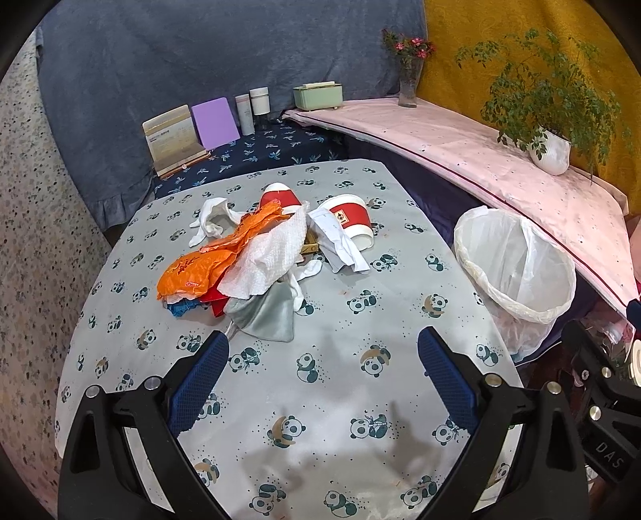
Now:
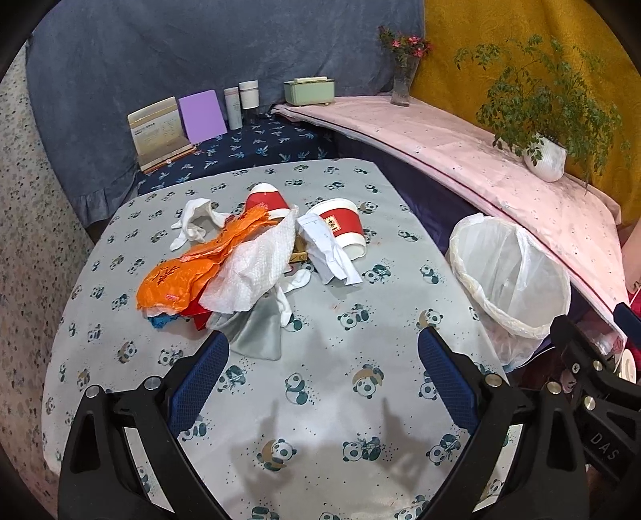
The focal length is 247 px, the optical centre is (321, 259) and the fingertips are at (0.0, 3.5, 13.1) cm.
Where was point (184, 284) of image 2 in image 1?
[203, 271]
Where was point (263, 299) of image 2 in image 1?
[277, 284]
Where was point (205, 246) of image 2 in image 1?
[223, 239]
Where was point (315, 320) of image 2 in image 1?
[326, 305]
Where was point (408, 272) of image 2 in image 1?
[413, 261]
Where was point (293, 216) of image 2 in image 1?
[304, 210]
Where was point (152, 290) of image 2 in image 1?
[172, 279]
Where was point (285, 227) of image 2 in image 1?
[296, 220]
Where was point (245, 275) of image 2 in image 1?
[260, 261]
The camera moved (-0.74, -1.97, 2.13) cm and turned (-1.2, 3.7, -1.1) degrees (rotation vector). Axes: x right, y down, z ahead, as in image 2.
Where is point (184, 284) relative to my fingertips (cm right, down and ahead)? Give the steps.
Match in image 1: (203, 271)
Lens distortion: too large to triangulate
Depth ~ 23.0 cm
Right of the camera ~ -14.5 cm
Down from the camera ~ 2.6 cm
From the fingertips = (right, down, depth) - fingertips = (-14.5, 2.6, 23.0) - (0.0, 3.5, 13.1) = (-14.5, -0.9, 9.9) cm
Between the fingers? no
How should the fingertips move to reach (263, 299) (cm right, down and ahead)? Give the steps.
Match in image 1: (277, 284)
Lens distortion: small
Without the rotation = (277, 284) rotated by (1.2, -3.7, 1.1) degrees = (260, 278)
Shift in y = 278 - 299 = -21 px
Pixels from centre = 278 - 259 = 19 px
Depth = (focal length * move down - pixels from centre * move ahead) / shift = (247 * (-1.97) - 19 * 2.13) / (-21) = (-486.59 - 40.47) / (-21) = -527.06 / (-21) = 25.1 cm
Right of the camera ~ -6.1 cm
Down from the camera ~ 4.2 cm
From the fingertips = (right, down, depth) - fingertips = (-6.1, 4.2, 25.1) - (0.0, 3.5, 13.1) = (-6.1, 0.7, 12.0) cm
Between the fingers? no
